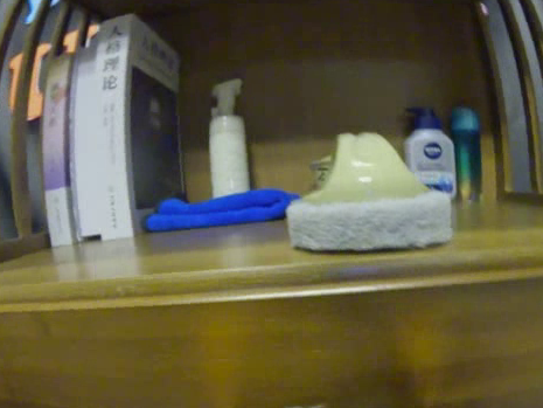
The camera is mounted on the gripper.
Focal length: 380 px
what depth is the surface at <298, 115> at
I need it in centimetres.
About 48.9 centimetres from the camera.
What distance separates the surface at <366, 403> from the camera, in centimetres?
The surface at <366, 403> sits about 11.8 centimetres away.
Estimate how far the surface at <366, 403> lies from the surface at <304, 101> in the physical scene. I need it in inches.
Just about 17.4 inches.
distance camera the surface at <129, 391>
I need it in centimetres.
It's 12.8 centimetres away.
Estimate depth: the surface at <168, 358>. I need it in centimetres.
Roughly 12.6 centimetres from the viewpoint.
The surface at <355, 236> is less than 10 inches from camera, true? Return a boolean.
true
